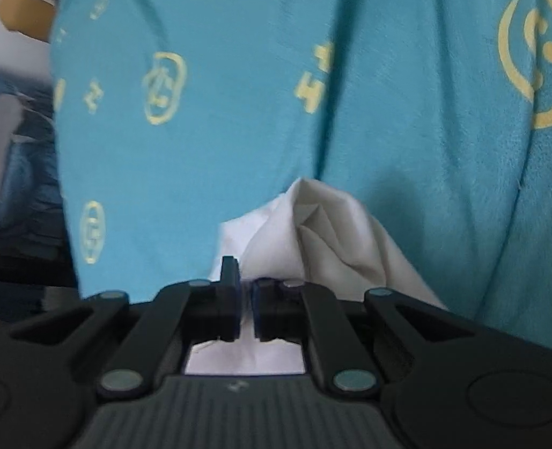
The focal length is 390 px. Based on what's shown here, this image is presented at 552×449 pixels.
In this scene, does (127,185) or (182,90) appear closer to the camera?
(182,90)

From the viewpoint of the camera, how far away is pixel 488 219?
157 mm

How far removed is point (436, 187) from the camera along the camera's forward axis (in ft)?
0.573

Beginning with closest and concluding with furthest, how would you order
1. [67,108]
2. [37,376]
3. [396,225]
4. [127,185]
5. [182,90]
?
[37,376] → [396,225] → [182,90] → [127,185] → [67,108]

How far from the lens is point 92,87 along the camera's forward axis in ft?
1.711

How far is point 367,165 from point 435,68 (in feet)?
0.203

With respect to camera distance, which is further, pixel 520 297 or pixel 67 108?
pixel 67 108

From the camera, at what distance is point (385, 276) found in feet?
0.466

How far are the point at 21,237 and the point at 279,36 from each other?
1031 mm

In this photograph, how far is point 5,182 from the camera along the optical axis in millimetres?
851

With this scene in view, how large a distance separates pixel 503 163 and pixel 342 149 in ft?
0.291

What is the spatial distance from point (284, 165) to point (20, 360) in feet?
0.648

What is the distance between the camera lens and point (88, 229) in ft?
1.527

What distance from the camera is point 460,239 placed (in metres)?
0.165

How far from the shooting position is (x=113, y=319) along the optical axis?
3.14 inches

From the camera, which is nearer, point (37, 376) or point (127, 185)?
point (37, 376)

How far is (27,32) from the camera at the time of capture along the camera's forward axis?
84.4cm

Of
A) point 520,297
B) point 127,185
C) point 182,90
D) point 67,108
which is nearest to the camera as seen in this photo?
point 520,297

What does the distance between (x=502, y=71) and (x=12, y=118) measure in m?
1.105

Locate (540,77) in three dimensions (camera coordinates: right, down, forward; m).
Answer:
(0.127, -0.063, 0.148)

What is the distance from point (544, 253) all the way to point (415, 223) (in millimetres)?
64

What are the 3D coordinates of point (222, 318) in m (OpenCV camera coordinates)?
(-0.013, 0.023, 0.097)

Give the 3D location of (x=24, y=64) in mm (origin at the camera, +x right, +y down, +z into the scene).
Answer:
(-809, -495, 1027)
